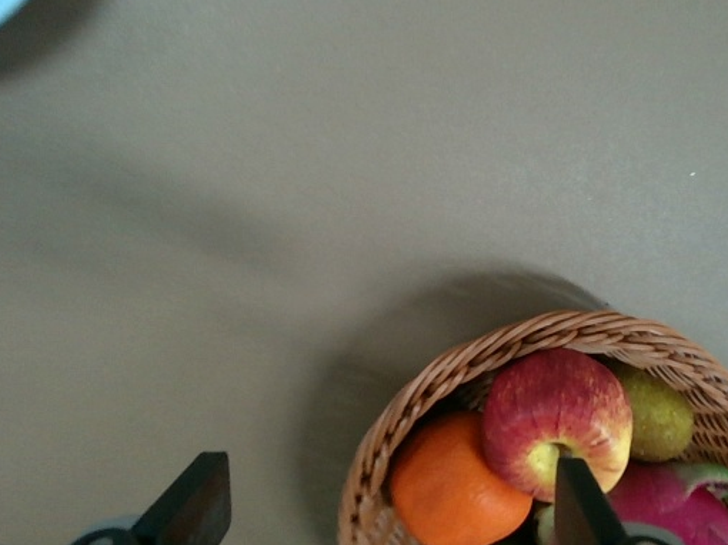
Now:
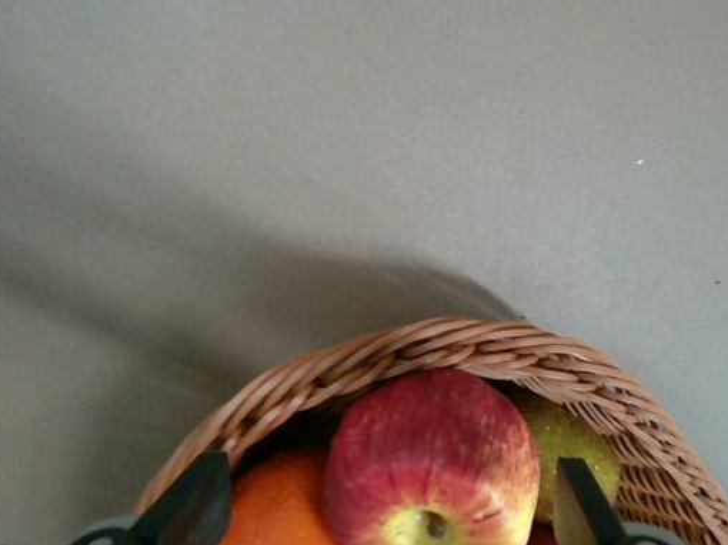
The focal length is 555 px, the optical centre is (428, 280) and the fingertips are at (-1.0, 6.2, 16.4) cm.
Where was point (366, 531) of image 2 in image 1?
[516, 459]
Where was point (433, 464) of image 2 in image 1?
[561, 410]
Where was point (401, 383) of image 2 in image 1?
[529, 359]
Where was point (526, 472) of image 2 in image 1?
[623, 414]
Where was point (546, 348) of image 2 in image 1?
[629, 328]
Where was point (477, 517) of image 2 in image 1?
[592, 443]
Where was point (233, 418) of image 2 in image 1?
[417, 392]
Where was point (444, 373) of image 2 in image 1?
[558, 351]
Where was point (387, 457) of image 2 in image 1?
[529, 408]
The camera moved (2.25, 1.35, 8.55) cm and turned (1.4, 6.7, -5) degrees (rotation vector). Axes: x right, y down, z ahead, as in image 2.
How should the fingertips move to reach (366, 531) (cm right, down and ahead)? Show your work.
Match in image 1: (516, 459)
Lens distortion: small
Without the rotation = (516, 459) rotated by (-1.4, -6.7, 5) degrees = (434, 476)
Disparity in x = 434 - 366 = 68 px
Pixels from centre = 434 - 428 = 6 px
Depth = (focal length * move right - pixels from centre * move ahead) / disparity = (555 * 2.25 - 6 * 8.55) / 68 = (1248.75 - 51.3) / 68 = 1197.45 / 68 = 17.6 cm
Right of the camera = (x - centre x) * depth / focal length = (366 - 428) * 17.6 / 555 = -2.0 cm
Down from the camera = (y - centre y) * depth / focal length = (531 - 280) * 17.6 / 555 = 8.0 cm
From the fingertips = (right, down, depth) - fingertips = (-2.0, 8.0, 17.6) - (-1.0, 6.2, 16.4) = (-1.0, 1.8, 1.2) cm
If I closed now, would that point be between the fingertips? no
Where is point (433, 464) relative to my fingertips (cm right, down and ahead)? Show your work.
Match in image 1: (561, 410)
Lens distortion: small
Without the rotation = (561, 410) rotated by (-1.4, -6.7, 5) degrees = (482, 430)
Disparity in x = 482 - 433 = 49 px
Pixels from centre = 482 - 428 = 54 px
Depth = (focal length * move right - pixels from centre * move ahead) / disparity = (555 * 2.25 - 54 * 8.55) / 49 = (1248.75 - 461.7) / 49 = 787.05 / 49 = 16.1 cm
Right of the camera = (x - centre x) * depth / focal length = (433 - 428) * 16.1 / 555 = 0.1 cm
Down from the camera = (y - centre y) * depth / focal length = (464 - 280) * 16.1 / 555 = 5.3 cm
From the fingertips = (right, down, depth) - fingertips = (0.1, 5.3, 16.1) - (-1.0, 6.2, 16.4) = (1.1, -0.9, -0.3) cm
If I closed now, would that point be between the fingertips? yes
